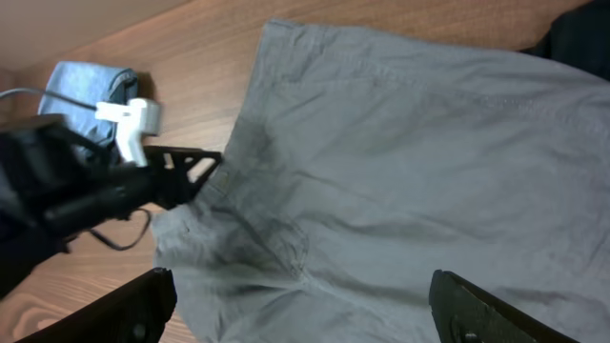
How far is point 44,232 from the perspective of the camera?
293 millimetres

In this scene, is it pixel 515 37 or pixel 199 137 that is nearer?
pixel 515 37

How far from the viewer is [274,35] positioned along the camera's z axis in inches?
18.68

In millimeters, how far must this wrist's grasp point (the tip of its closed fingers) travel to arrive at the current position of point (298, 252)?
329

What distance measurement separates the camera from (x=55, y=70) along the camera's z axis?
0.616 metres

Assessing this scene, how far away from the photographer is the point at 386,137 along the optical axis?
0.385 metres

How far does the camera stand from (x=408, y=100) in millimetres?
380

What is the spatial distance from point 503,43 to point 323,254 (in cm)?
32.6

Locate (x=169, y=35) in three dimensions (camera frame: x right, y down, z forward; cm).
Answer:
(-24.8, -25.2, 57.4)

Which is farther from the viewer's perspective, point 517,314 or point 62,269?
point 62,269

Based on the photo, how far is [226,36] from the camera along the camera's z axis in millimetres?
515

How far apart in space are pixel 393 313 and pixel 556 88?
0.295 m

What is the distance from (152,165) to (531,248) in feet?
1.348

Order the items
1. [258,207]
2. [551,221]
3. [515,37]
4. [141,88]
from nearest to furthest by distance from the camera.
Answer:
[551,221]
[515,37]
[258,207]
[141,88]

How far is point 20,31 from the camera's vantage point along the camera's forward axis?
0.642 m

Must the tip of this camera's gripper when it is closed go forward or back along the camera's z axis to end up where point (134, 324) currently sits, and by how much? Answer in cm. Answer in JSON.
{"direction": "back", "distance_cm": 1.9}

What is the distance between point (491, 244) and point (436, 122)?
147mm

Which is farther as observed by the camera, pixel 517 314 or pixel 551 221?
pixel 551 221

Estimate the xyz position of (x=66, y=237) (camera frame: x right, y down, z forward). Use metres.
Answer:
(-0.239, 0.068, 0.311)

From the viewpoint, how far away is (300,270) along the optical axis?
41.1cm

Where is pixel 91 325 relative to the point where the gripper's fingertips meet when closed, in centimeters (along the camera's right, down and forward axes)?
(-4.1, -0.5, -3.5)

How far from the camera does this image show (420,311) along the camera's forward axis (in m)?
0.346

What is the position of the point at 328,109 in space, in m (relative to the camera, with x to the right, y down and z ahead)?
(0.036, -0.084, 0.423)

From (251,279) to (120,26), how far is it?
0.573 metres

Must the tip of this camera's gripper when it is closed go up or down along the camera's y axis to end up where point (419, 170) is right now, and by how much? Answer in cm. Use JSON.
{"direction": "up", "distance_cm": 3.5}

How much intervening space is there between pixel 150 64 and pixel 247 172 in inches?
12.56

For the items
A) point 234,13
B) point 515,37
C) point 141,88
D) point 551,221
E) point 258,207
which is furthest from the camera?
point 141,88
